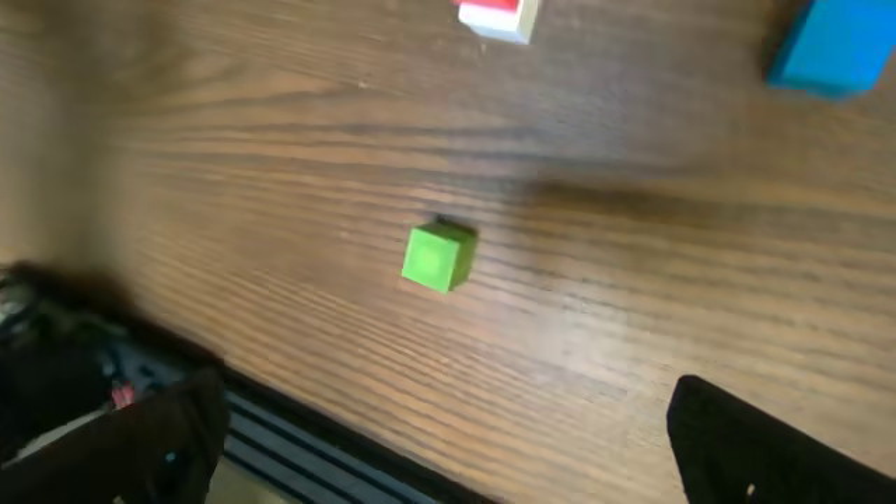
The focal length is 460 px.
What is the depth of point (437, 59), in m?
0.230
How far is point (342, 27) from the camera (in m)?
0.248
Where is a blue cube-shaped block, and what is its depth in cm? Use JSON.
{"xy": [837, 48], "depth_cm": 14.9}
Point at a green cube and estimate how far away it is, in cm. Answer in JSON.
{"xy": [440, 242], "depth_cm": 21.8}
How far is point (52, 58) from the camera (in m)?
0.347
